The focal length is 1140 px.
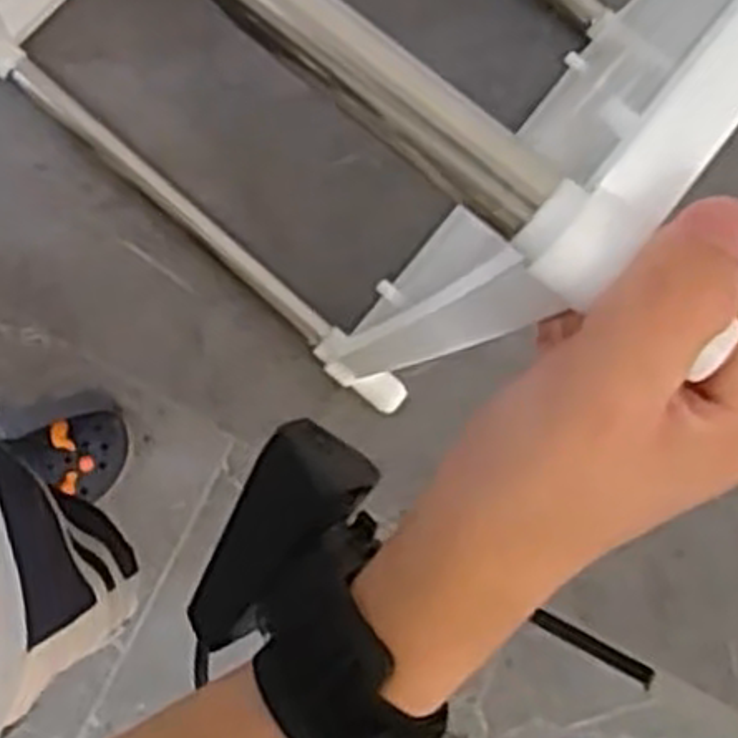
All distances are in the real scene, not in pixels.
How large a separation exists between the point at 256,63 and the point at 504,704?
0.953 m

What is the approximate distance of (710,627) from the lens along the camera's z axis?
28.99 inches

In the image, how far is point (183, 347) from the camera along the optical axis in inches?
27.04

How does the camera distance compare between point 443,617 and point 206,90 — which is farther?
point 206,90

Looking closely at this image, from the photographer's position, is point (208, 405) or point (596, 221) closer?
point (596, 221)

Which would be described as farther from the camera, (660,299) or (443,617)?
(443,617)

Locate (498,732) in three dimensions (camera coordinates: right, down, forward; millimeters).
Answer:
(146, 417, 1435)

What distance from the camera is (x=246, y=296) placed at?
0.695m

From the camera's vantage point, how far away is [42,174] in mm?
682

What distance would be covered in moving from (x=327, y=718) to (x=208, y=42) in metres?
0.510

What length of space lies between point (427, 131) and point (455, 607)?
4.74 inches

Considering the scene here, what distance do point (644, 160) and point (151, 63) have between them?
493mm

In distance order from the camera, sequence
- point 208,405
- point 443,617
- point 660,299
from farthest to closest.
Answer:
point 208,405
point 443,617
point 660,299

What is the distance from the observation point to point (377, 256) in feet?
2.309

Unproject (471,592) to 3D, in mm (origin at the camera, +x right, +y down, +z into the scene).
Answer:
(25, 55, 303)

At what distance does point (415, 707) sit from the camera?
1.026 ft

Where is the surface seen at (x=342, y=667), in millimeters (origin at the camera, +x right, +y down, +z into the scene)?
(-8, 75, 308)

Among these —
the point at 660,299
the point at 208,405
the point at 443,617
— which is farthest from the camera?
the point at 208,405

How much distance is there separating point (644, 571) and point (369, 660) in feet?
1.490

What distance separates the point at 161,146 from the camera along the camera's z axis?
699 millimetres

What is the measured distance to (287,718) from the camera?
31.6cm

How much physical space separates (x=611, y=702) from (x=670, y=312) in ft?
4.147

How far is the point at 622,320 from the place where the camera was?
0.266 meters
